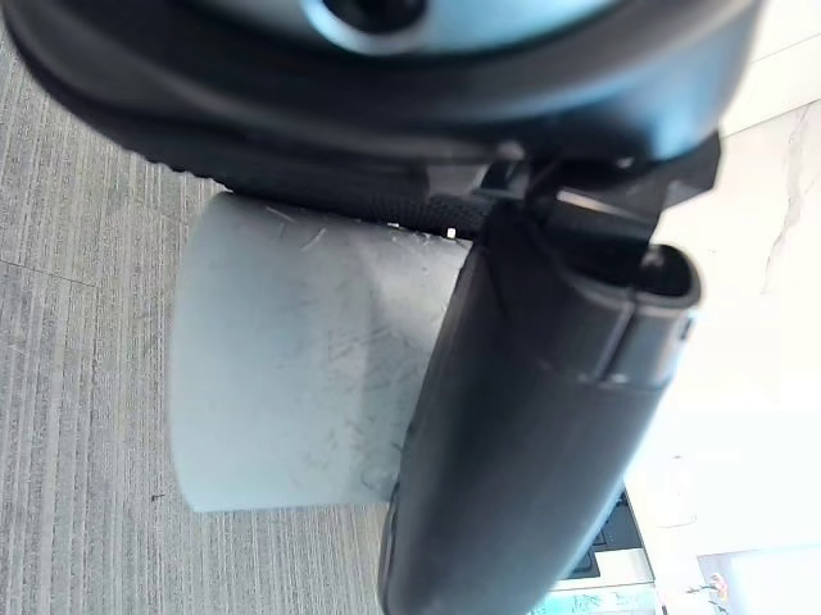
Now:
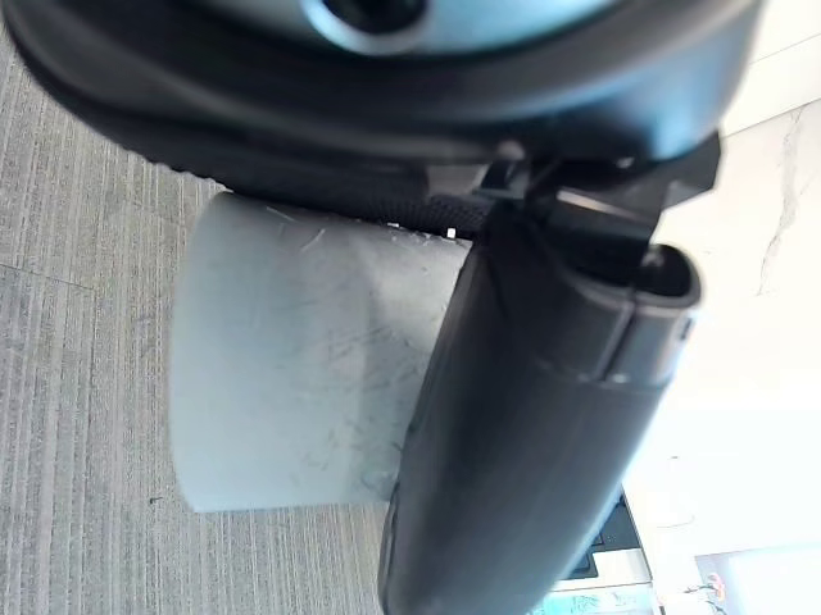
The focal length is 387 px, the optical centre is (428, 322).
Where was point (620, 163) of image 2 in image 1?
on the gripper
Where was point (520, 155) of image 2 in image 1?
on the gripper
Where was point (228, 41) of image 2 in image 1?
on the gripper
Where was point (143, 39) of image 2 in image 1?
on the gripper
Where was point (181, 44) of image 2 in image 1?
on the gripper
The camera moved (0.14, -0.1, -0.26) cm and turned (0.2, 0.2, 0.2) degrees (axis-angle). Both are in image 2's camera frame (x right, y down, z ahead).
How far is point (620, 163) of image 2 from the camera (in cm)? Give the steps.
Match in image 1: it moves with the camera, so can't triangulate
Estimated depth ≈ 5.3 cm
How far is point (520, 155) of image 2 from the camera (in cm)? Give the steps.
Match in image 1: it moves with the camera, so can't triangulate
Estimated depth ≈ 5.0 cm
